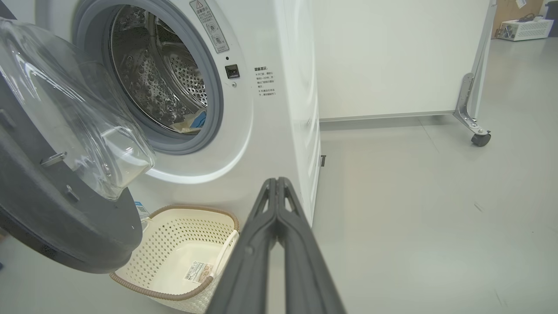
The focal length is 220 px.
real distance the label sticker @ (198,271) to the white panel @ (392,57) (m)	0.99
the white panel @ (392,57) depth (m)	0.83
nearest pick (the label sticker @ (198,271), the surface at (363,127))	label sticker @ (198,271)
